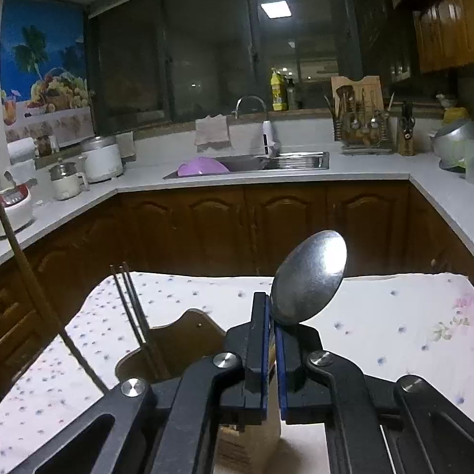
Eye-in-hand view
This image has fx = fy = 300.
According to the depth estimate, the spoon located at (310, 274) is 10 centimeters from the camera.
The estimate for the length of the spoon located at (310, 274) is 4 centimeters.
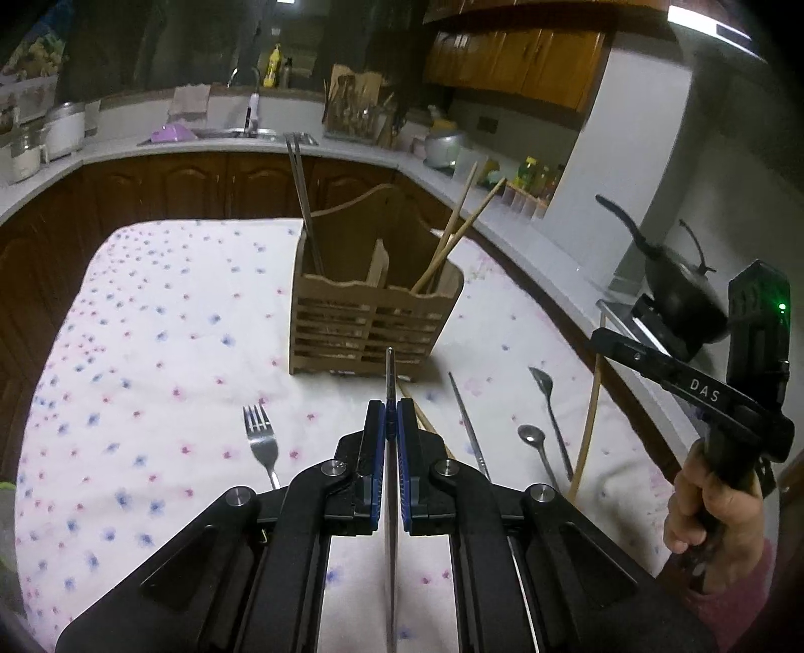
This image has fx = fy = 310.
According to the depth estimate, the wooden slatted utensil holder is 30 centimeters from the camera.
